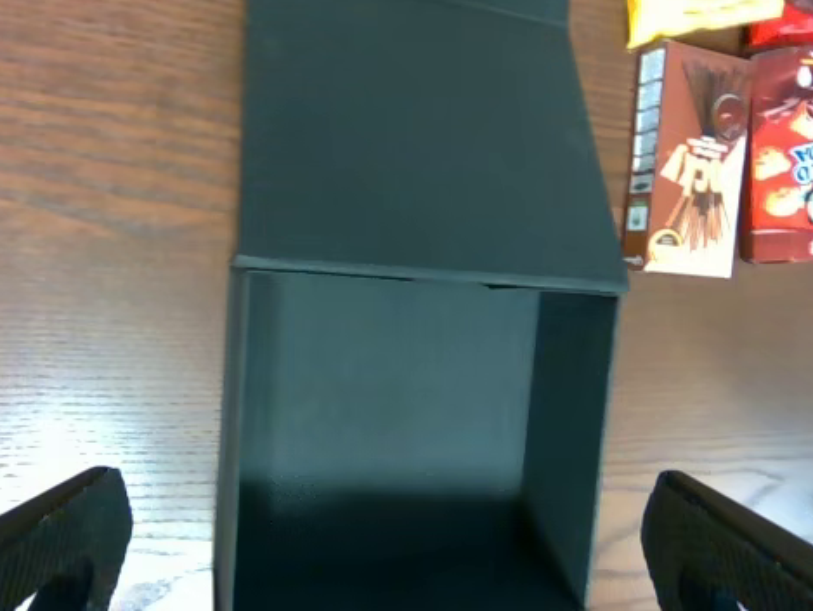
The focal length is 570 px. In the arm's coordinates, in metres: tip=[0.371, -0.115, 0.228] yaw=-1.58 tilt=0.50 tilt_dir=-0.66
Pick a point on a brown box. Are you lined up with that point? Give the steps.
Brown box: at (692, 80)
Spot straight below the gripper: (248, 332)
Error right in the image ≈ 0.281 m
Error up in the image ≈ 0.160 m
Image right, in the arm's axes = (cos(yaw), sin(yaw)) = (cos(-1.58), sin(-1.58)) = (-0.009, -1.000)
Image up, in the arm's axes = (-sin(yaw), cos(yaw)) = (1.000, -0.009)
Move = error right * image right + error up * image up = 0.281 * (-0.009, -1.000) + 0.160 * (1.000, -0.009) = (0.157, -0.282) m
Goal = tip + move = (0.371, -0.115) + (0.157, -0.282) = (0.528, -0.397) m
Length of the move = sqrt(0.157^2 + (-0.282)^2) = 0.323 m
Lined up (within 0.02 m)? 0.323 >= 0.02, so no
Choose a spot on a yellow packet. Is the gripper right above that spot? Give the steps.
Yellow packet: at (673, 11)
Spot straight below the gripper: (248, 332)
Error right in the image ≈ 0.265 m
Error up in the image ≈ 0.202 m
Image right, in the arm's axes = (cos(yaw), sin(yaw)) = (cos(-1.58), sin(-1.58)) = (-0.009, -1.000)
Image up, in the arm's axes = (-sin(yaw), cos(yaw)) = (1.000, -0.009)
Move = error right * image right + error up * image up = 0.265 * (-0.009, -1.000) + 0.202 * (1.000, -0.009) = (0.200, -0.267) m
Goal = tip + move = (0.371, -0.115) + (0.200, -0.267) = (0.571, -0.382) m
Length of the move = sqrt(0.200^2 + (-0.267)^2) = 0.334 m
Lined up (within 0.02 m)? 0.334 >= 0.02, so no
